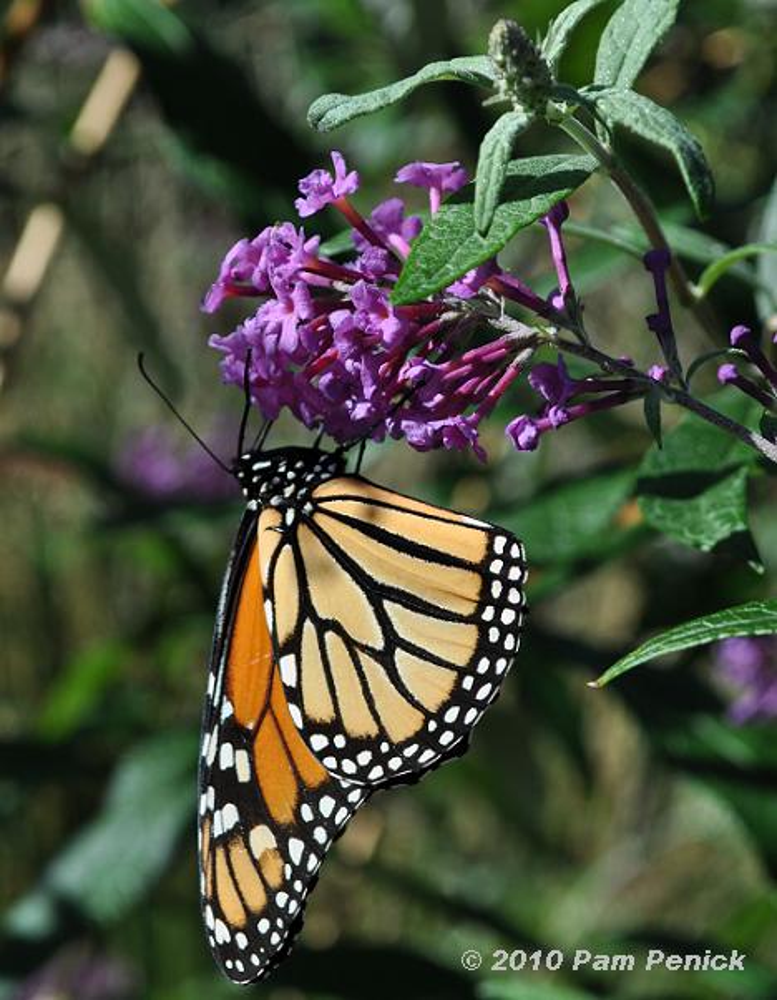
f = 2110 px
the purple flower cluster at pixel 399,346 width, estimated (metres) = 0.029
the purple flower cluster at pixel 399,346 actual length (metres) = 0.047
